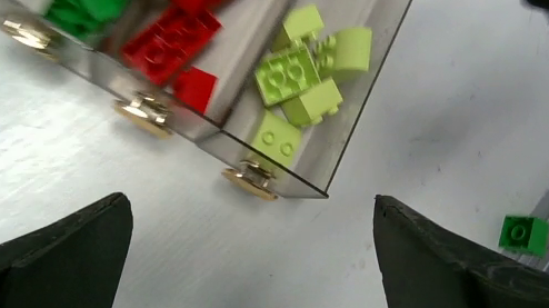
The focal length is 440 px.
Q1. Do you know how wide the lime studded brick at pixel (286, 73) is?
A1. 4.6 cm

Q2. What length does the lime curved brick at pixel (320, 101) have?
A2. 4.2 cm

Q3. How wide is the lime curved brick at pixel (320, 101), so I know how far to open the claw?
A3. 2.4 cm

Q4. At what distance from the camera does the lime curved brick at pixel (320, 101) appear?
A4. 31.2 cm

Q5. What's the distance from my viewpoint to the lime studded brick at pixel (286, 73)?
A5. 31.4 cm

